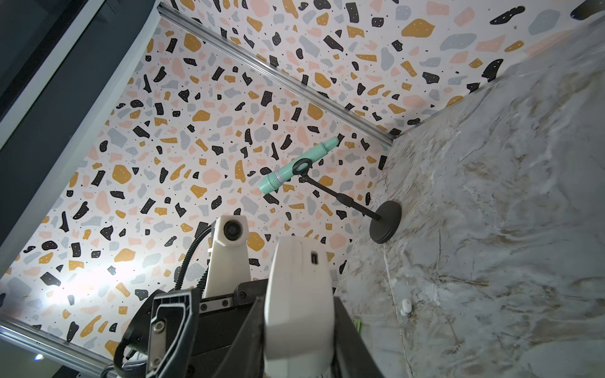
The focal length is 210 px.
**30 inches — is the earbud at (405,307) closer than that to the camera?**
Yes.

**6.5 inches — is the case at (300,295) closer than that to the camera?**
Yes.

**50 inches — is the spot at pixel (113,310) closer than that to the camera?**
Yes.

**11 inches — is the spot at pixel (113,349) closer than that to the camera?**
No.

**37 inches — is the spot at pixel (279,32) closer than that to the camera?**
Yes.

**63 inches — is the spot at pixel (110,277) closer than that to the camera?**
Yes.

